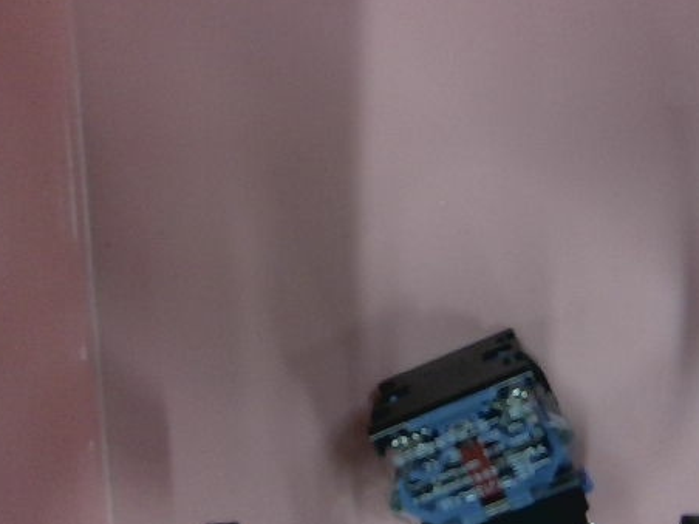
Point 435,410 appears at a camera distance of 13.2 cm.
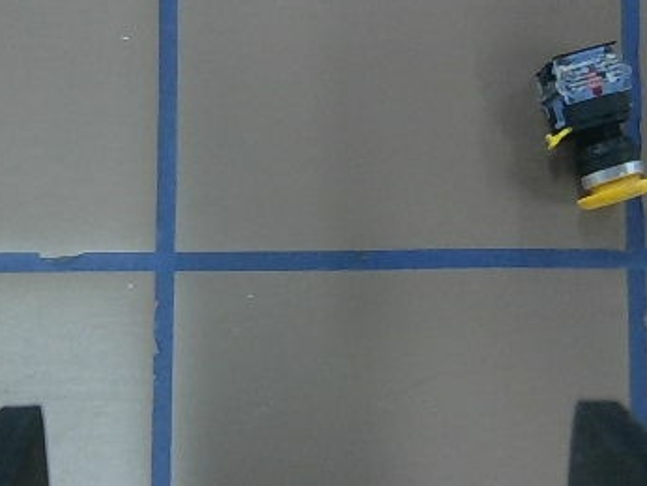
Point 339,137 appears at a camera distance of 44.6 cm.
